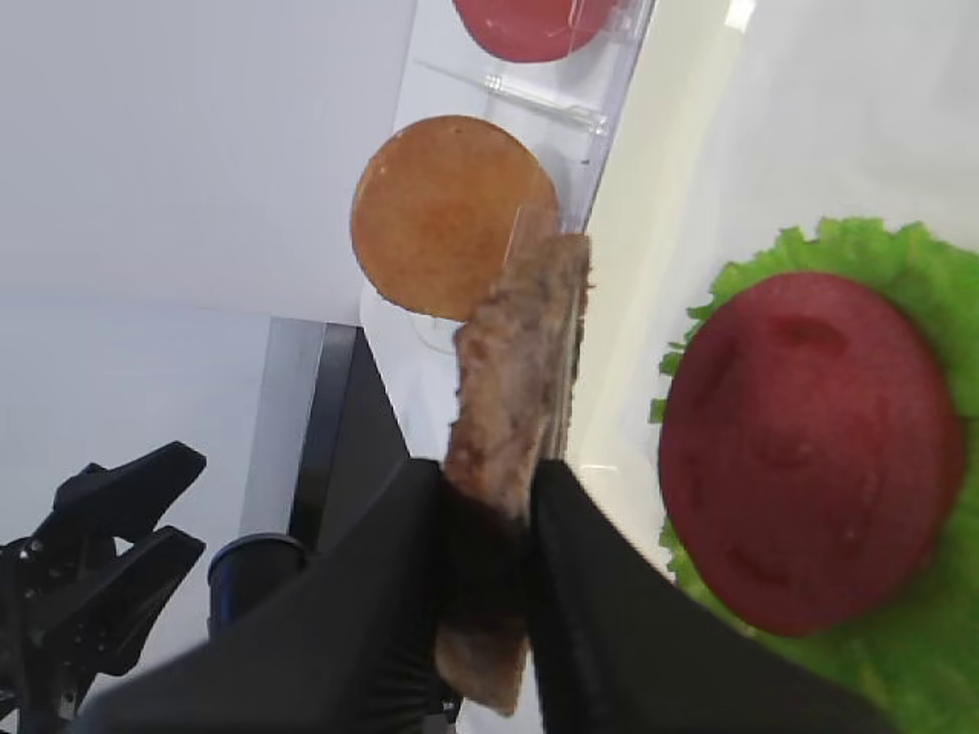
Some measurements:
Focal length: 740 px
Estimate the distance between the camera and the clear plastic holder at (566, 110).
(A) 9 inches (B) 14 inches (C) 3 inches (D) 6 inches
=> B
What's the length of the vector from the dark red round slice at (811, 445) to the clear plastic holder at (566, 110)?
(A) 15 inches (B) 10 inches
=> B
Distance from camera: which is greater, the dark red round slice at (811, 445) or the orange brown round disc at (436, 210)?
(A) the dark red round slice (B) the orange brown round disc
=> B
